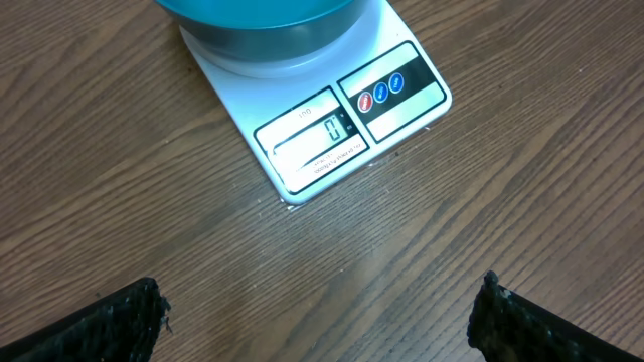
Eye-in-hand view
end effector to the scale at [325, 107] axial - 16.9 centimeters
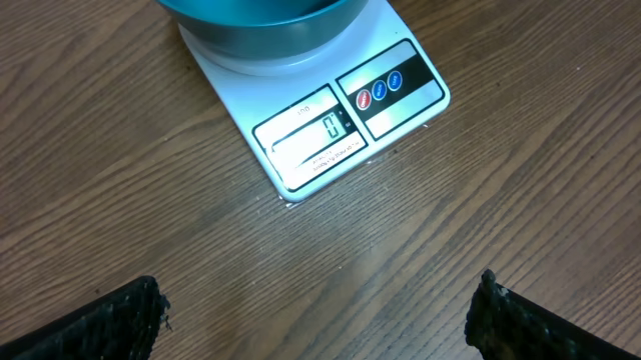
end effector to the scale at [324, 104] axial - 16.8 centimeters
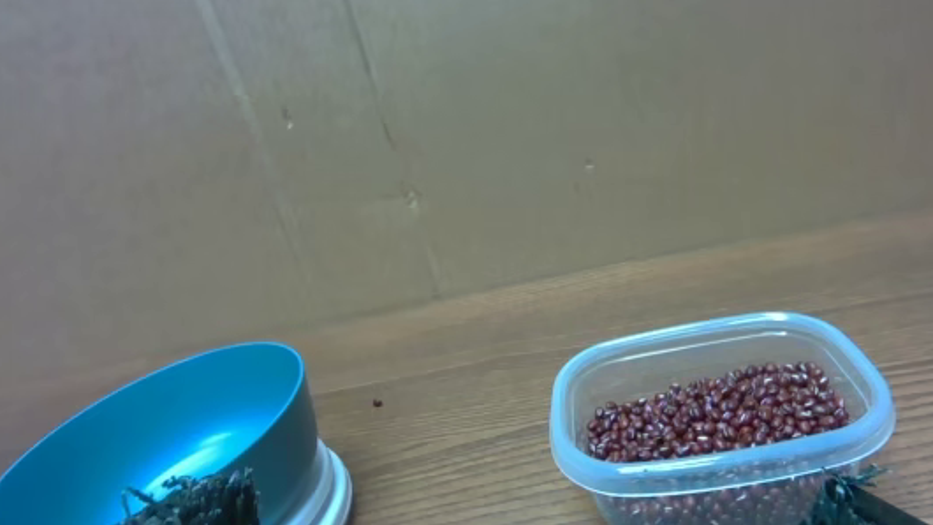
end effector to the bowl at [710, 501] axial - 12.3 centimeters
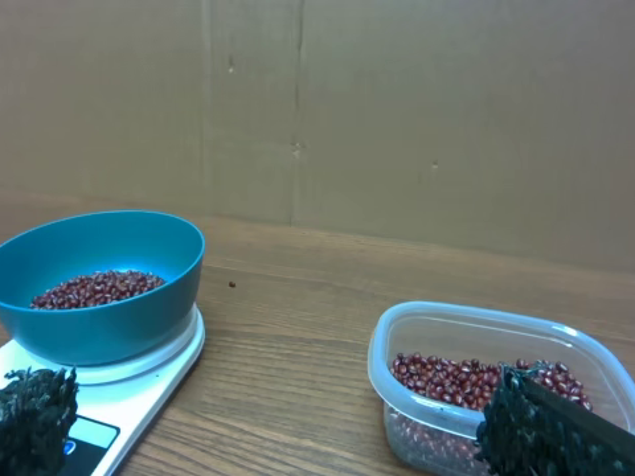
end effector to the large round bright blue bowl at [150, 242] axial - 29.9 centimeters
